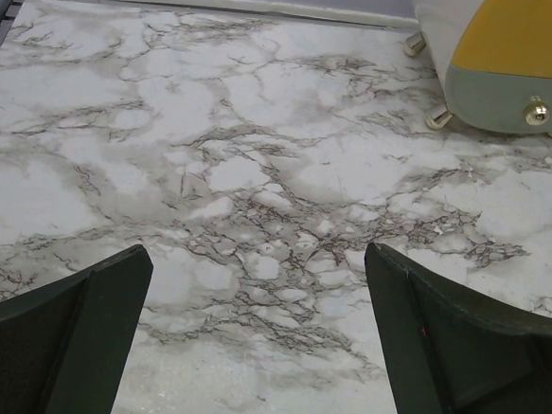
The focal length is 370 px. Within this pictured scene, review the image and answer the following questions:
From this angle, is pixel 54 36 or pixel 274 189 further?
pixel 54 36

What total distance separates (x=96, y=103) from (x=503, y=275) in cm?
43.5

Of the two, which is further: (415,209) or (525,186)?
(525,186)

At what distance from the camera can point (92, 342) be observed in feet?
0.33

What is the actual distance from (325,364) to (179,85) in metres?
0.32

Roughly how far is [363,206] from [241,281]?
139mm

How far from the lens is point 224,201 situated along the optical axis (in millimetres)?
345

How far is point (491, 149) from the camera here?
420mm

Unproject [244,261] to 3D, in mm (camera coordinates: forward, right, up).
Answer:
(318, -27, -47)

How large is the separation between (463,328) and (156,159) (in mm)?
330

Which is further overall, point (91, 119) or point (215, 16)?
point (215, 16)

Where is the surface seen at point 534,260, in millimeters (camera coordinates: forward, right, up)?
(354, 249, -51)

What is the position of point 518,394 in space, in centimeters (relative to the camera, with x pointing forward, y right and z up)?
(6.0, 4.0, -3.1)

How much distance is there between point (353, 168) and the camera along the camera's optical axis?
383mm

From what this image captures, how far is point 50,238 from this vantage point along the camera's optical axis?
0.31 m

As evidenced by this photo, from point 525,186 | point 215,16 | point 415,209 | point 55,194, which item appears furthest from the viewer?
point 215,16

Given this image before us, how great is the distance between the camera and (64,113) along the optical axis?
0.37m

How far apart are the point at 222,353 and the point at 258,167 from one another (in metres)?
0.18

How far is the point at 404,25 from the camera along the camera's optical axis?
1.738ft

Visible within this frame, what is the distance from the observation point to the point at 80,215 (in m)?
0.32

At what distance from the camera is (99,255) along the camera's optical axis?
306mm

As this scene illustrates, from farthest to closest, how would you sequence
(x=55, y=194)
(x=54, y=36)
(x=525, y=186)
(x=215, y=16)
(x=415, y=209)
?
(x=215, y=16)
(x=54, y=36)
(x=525, y=186)
(x=415, y=209)
(x=55, y=194)

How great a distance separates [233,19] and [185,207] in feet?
0.93
